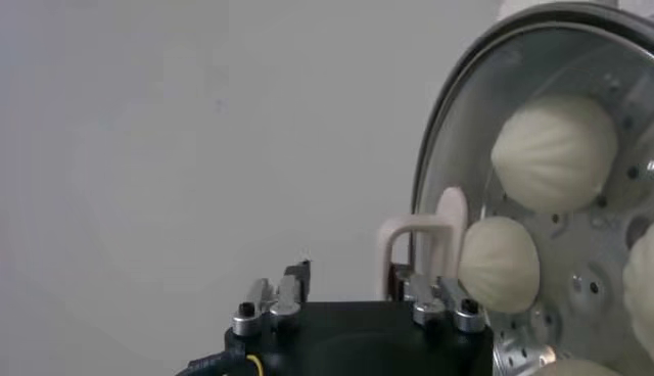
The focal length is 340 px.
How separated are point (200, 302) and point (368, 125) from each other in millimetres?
364

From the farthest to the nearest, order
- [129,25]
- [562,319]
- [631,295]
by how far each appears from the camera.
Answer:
[129,25], [562,319], [631,295]

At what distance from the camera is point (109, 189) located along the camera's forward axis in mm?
485

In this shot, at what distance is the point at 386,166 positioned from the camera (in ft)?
1.645

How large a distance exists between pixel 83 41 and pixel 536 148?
57.4 centimetres

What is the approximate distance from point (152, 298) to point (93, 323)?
0.096 m

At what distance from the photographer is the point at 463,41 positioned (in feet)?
1.625

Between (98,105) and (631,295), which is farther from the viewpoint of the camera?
(98,105)

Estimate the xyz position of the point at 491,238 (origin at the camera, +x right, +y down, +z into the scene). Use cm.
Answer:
(12.9, 3.8, 26.8)

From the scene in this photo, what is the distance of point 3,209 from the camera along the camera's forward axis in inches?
18.92

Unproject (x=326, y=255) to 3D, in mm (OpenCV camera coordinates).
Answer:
(-6, 97, 504)

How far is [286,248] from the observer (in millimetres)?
501

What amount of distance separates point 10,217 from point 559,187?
666 mm

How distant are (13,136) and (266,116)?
0.360 meters

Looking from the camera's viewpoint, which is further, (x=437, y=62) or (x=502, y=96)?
(x=437, y=62)

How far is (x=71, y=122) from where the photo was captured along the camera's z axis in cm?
47.6

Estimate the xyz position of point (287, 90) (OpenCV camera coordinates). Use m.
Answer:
(-0.062, -0.146, 0.488)

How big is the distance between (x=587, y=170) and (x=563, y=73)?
0.219 feet

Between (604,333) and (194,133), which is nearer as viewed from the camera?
(604,333)

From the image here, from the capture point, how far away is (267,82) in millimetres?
485

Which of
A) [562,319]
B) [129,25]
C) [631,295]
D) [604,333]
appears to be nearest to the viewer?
[631,295]

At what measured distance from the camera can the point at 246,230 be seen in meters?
0.496

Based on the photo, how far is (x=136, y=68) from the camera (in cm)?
47.5
